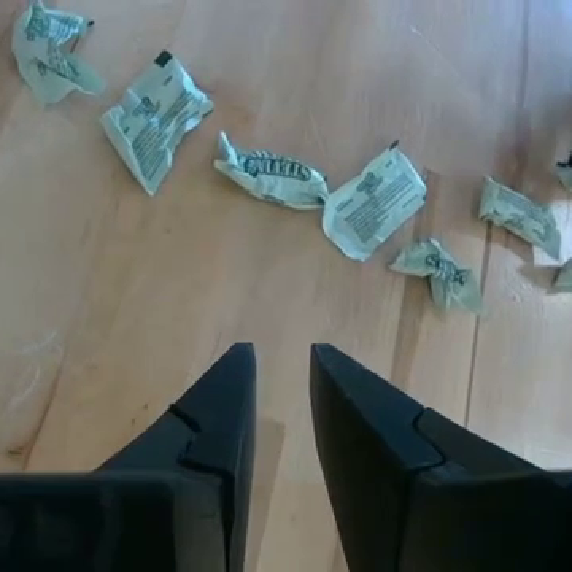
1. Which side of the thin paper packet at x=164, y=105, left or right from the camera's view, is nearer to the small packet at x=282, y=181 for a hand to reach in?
right
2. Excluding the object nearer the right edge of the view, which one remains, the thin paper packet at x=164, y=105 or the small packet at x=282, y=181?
the thin paper packet
